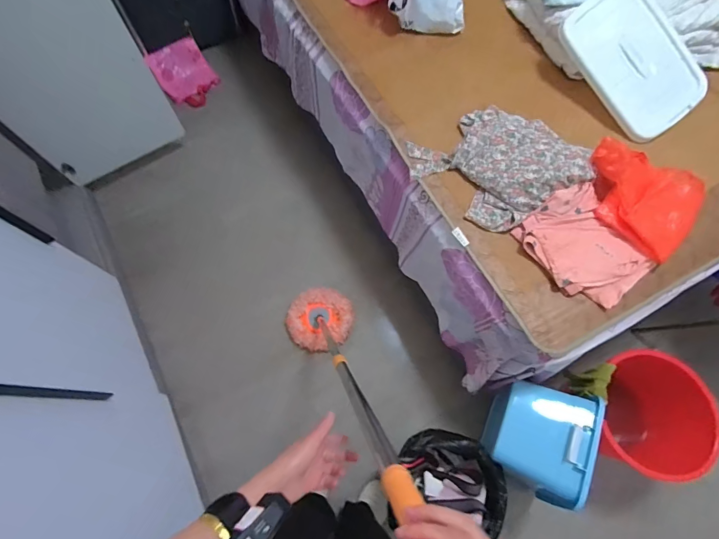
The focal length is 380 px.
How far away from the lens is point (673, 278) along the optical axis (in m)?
0.879

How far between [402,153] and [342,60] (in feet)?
1.103

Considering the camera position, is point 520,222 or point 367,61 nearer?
point 520,222

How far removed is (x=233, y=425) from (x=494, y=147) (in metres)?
1.188

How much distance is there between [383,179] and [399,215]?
115 millimetres

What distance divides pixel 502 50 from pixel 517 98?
7.17 inches

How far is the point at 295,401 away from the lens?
1.289 metres

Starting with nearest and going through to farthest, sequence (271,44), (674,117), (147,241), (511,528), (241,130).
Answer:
1. (674,117)
2. (511,528)
3. (271,44)
4. (147,241)
5. (241,130)

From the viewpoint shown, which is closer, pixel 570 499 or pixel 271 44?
pixel 570 499

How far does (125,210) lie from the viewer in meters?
1.496

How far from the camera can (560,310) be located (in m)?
0.852

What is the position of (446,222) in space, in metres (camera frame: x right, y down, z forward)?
(0.213, -0.115, 0.925)

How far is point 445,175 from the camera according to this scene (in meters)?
0.961

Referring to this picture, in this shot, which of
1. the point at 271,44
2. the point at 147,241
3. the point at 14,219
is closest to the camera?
the point at 14,219

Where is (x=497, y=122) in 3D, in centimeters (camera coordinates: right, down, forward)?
(34.6, -36.8, 96.1)

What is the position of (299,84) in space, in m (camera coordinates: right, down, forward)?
(-0.205, -0.631, 1.308)

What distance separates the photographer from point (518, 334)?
2.798 ft

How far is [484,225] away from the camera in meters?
0.914

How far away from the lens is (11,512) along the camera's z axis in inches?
26.28

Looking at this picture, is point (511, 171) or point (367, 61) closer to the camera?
point (511, 171)

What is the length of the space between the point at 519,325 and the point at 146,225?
147.8cm

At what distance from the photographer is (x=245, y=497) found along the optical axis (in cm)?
42.2

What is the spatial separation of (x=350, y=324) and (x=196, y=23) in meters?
1.312
